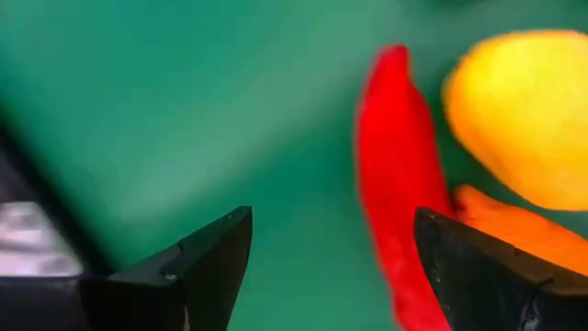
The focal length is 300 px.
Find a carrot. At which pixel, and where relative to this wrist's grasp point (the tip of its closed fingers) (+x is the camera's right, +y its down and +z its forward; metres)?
(514, 229), offset (0.079, 0.006, 0.011)

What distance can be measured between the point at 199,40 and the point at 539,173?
158 mm

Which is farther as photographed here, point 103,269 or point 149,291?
point 103,269

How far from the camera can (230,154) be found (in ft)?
0.542

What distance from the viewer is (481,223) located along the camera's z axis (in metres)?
0.122

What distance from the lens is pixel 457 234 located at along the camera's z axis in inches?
3.12

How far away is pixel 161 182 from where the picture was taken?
17.7 centimetres

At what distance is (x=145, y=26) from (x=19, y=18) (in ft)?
0.260

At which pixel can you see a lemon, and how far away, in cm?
(519, 116), 10.2 cm

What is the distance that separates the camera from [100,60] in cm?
16.2

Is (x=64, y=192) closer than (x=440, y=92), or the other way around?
(x=440, y=92)

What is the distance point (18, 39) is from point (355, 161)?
0.660 ft

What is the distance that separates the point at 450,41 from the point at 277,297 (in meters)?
0.164

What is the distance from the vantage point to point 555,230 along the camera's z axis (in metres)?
0.121

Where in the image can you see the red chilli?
(396,207)

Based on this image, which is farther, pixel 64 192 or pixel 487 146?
pixel 64 192

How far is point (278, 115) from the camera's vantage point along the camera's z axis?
6.12 inches

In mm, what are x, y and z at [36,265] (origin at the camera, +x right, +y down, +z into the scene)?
(-147, 55, 166)

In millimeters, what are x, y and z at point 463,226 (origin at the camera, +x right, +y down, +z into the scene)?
(50, 17, 88)

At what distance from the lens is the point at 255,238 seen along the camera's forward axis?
0.171 metres
